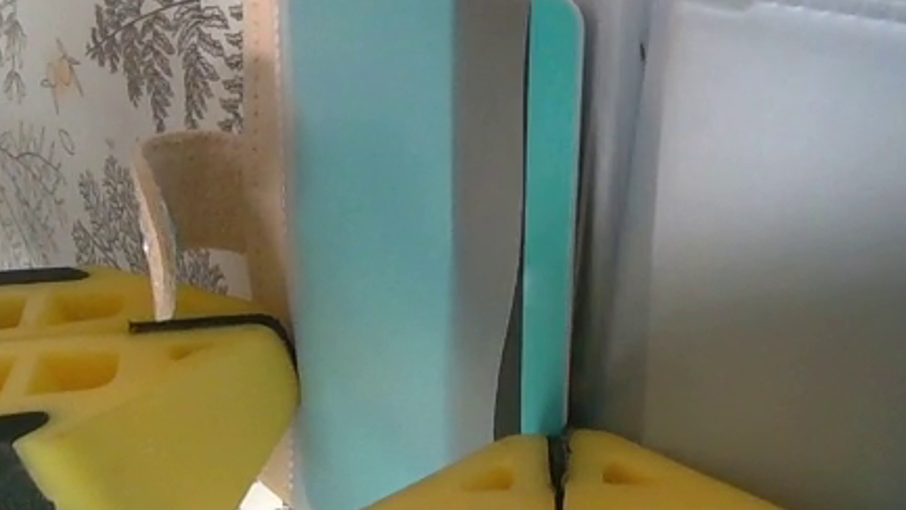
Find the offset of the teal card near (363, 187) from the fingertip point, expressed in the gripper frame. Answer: left by 1.0 inches, up by 0.9 inches, forward by 1.1 inches
